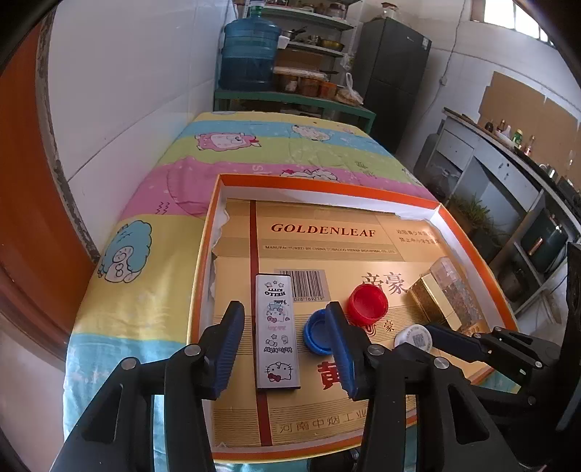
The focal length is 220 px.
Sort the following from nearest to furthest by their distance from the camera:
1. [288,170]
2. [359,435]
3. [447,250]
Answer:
[359,435] → [447,250] → [288,170]

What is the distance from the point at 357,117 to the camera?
178.7 cm

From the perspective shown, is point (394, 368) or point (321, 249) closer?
point (394, 368)

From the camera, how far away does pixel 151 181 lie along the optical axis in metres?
0.242

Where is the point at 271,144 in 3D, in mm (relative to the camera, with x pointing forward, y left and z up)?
(366, 27, 183)

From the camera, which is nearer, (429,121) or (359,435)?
(359,435)

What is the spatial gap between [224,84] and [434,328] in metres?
1.127

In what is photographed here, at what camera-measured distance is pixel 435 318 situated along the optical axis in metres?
0.154

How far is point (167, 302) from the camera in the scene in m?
0.140

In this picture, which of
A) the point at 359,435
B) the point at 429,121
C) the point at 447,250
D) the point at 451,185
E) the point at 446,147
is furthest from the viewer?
the point at 429,121

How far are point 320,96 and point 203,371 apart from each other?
120.5cm

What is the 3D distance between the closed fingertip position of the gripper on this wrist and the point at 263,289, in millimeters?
21

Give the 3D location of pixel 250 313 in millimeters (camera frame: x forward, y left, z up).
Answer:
(143, 24, -43)

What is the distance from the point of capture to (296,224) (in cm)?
21.7

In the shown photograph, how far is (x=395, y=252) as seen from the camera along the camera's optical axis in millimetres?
212

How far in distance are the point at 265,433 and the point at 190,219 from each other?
0.621 ft

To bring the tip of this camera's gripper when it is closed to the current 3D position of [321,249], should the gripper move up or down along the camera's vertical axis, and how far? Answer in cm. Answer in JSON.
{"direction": "up", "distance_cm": 3.4}

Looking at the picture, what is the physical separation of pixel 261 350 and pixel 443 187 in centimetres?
165.9

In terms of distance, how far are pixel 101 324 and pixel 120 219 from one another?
0.124 m

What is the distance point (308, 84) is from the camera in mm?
879

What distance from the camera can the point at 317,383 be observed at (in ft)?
0.394

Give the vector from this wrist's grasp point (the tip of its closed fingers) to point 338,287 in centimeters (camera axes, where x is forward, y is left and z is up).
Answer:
(3.8, -4.1, 0.5)

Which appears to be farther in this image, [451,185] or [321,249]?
[451,185]

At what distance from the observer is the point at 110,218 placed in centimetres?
17.9

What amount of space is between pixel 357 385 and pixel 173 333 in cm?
11.6

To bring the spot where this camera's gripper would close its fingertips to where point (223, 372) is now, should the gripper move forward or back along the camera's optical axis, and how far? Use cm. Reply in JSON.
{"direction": "back", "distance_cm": 5.6}

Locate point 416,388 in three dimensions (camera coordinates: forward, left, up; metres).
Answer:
(0.061, -0.048, -0.052)
